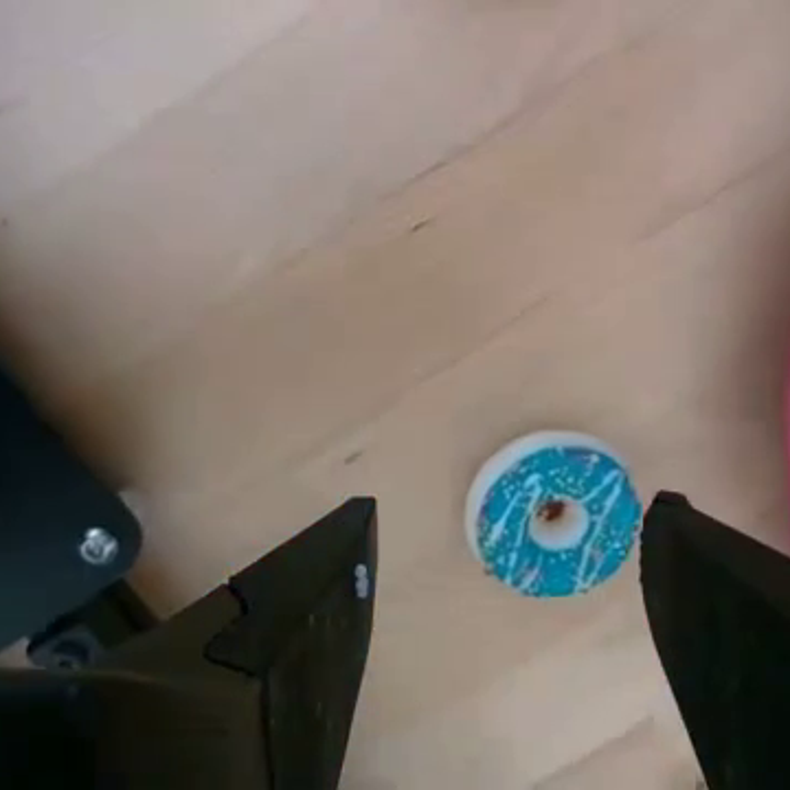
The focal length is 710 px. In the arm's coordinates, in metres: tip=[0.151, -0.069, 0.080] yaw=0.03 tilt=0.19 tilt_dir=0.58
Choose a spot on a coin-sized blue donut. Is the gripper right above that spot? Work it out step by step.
Coin-sized blue donut: at (558, 521)
Going straight down, the gripper lands at: (402, 387)
Error right in the image ≈ 0.039 m
Error up in the image ≈ -0.033 m
Image right, in the arm's axes = (cos(yaw), sin(yaw)) = (cos(0.03), sin(0.03)) = (1.000, 0.030)
Image up, in the arm's axes = (-sin(yaw), cos(yaw)) = (-0.030, 1.000)
Move = error right × image right + error up × image up = 0.039 × (1.000, 0.030) + (-0.033) × (-0.030, 1.000) = (0.040, -0.032) m
Goal = tip + move = (0.151, -0.069) + (0.040, -0.032) = (0.191, -0.101) m
Distance to move = √(0.040² + (-0.032)²) = 0.051 m
Lined up (within 0.02 m)? 0.051 ≥ 0.02, so no
